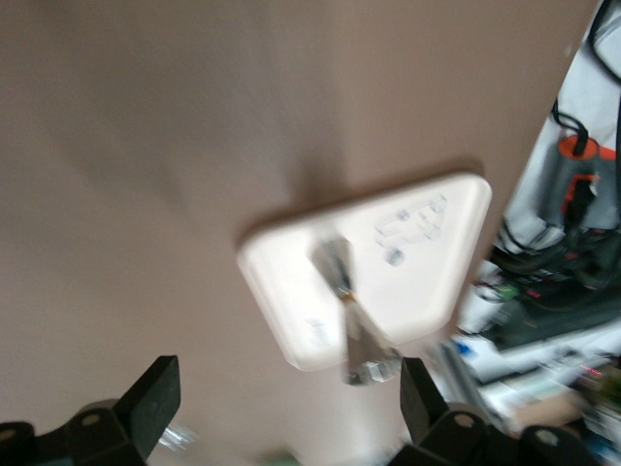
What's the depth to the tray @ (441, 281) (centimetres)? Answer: 45.6
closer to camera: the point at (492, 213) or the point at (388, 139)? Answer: point at (388, 139)
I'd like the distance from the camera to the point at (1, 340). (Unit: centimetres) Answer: 32.1
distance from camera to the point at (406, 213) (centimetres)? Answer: 33.2
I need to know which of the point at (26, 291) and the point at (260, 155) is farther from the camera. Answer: point at (26, 291)
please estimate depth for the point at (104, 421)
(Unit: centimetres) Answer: 10.3
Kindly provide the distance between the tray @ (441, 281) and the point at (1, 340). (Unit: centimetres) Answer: 44.5
